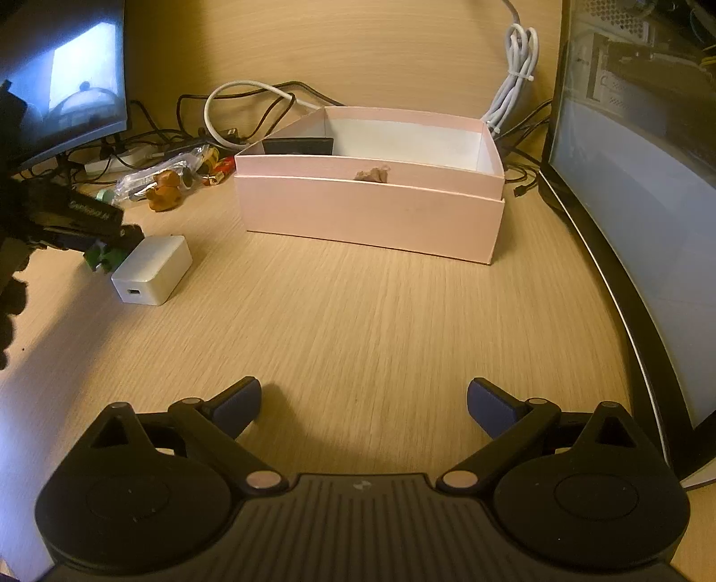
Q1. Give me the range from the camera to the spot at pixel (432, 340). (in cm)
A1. Its depth is about 18 centimetres.

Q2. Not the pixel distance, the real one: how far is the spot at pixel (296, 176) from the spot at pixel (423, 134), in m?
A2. They're about 0.20 metres apart.

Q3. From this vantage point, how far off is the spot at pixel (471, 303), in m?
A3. 0.20 metres or so.

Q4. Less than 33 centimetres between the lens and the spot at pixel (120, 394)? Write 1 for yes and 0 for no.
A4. 1

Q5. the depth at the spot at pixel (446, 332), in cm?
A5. Somewhere near 19 centimetres.

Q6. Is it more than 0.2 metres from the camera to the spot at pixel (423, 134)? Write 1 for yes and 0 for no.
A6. 1

